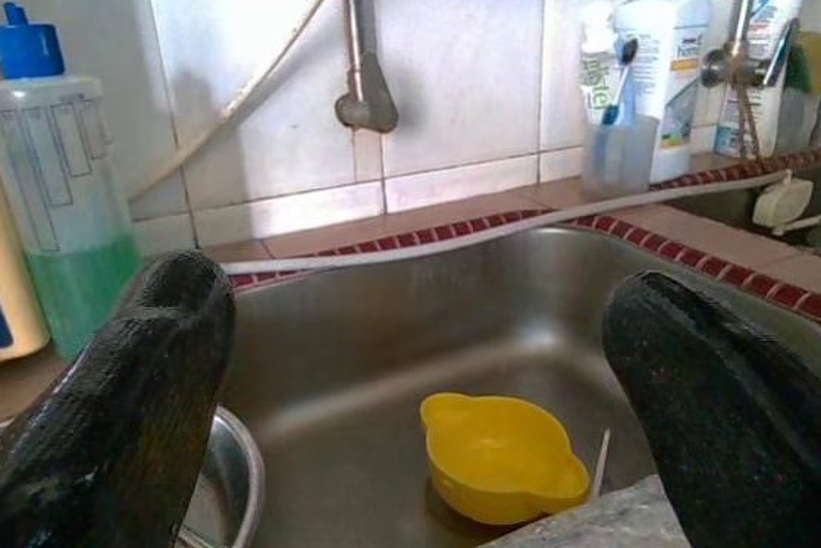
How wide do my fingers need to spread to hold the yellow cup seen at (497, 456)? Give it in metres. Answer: Around 0.105 m
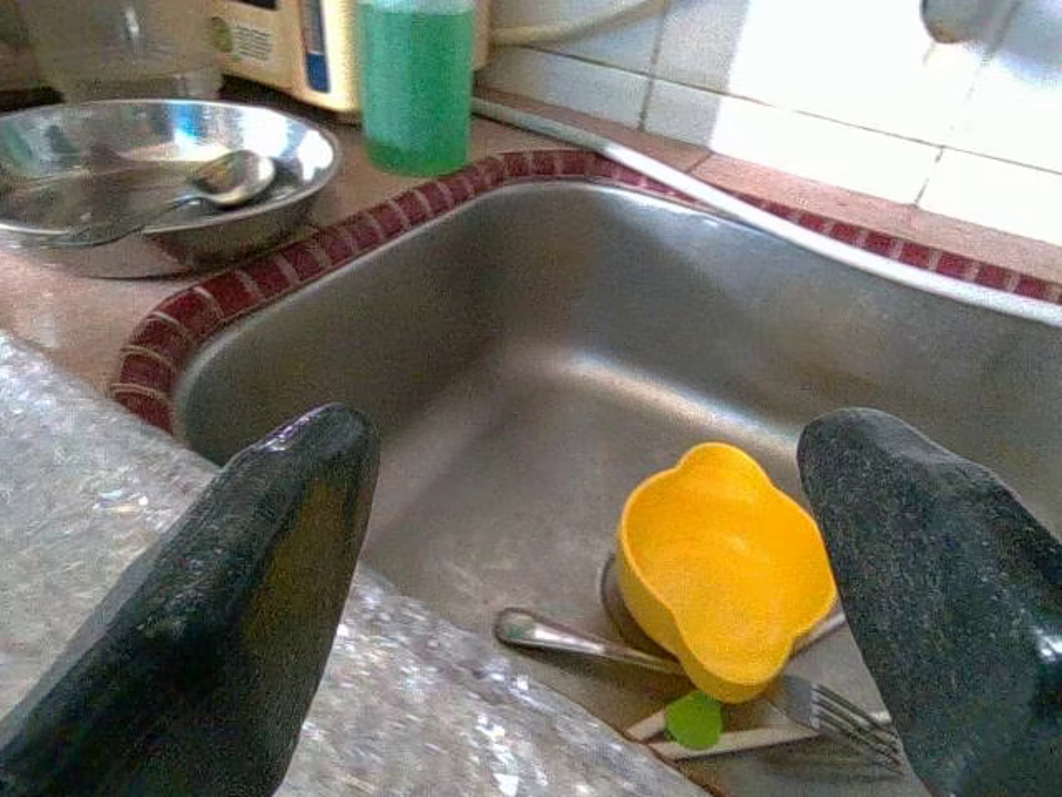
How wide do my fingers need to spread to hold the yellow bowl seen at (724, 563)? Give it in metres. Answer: Around 0.103 m
